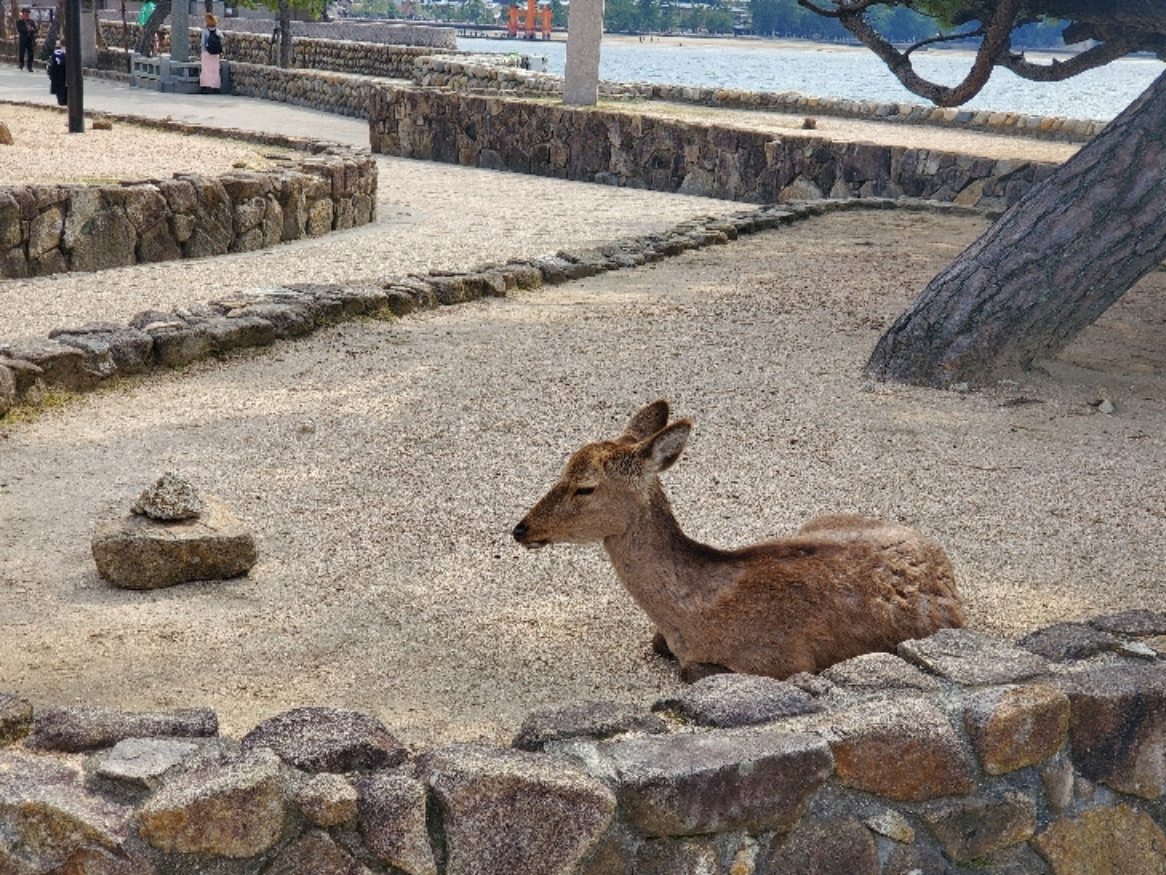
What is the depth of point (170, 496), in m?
5.285
